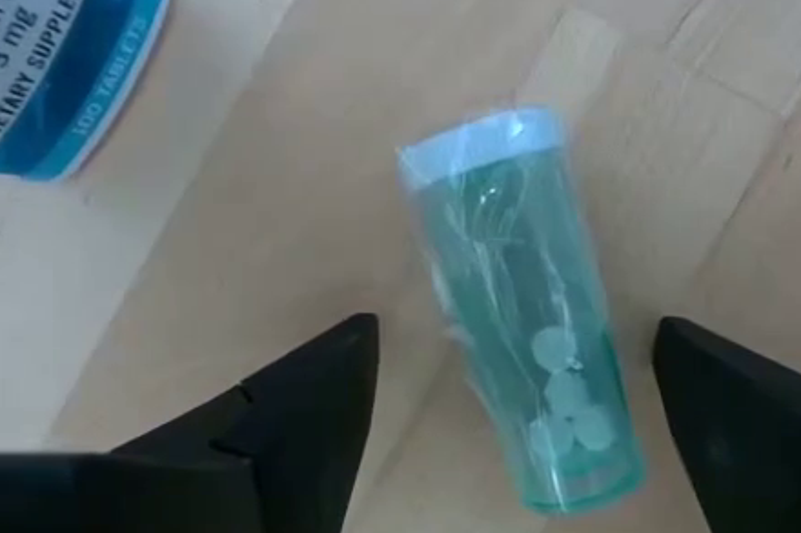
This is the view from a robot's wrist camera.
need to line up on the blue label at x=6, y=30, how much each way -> 7.6 centimeters to the left and 5.6 centimeters up to line up with the blue label at x=6, y=30.
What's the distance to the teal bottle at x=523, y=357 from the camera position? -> Depth: 10.2 centimeters.
